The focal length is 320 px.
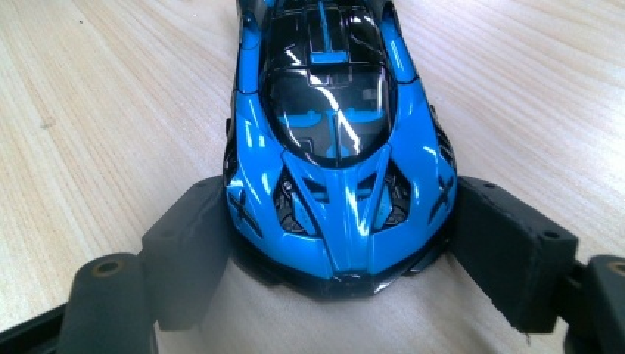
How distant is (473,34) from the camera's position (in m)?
0.156

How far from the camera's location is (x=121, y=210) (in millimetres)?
110

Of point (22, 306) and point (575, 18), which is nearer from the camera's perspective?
point (22, 306)

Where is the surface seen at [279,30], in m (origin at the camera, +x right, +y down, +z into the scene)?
(-0.011, -0.049, 0.107)

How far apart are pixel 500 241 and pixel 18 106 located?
18.3 centimetres

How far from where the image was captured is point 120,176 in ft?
0.385

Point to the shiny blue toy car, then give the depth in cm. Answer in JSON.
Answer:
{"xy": [332, 133], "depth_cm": 9.8}

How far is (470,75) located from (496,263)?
0.101 metres

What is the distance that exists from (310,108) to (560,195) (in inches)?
3.67

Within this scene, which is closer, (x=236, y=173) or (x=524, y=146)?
(x=236, y=173)

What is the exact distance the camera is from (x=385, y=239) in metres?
0.087

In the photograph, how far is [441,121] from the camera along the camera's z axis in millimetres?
129

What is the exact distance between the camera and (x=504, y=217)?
0.222 ft

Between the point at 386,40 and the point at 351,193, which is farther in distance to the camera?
the point at 386,40

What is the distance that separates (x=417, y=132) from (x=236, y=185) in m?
0.053

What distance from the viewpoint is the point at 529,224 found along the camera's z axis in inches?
2.51

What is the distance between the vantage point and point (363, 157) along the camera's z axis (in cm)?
9.5

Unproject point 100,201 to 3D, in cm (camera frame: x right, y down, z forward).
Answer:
(-7.4, 0.9, 11.2)
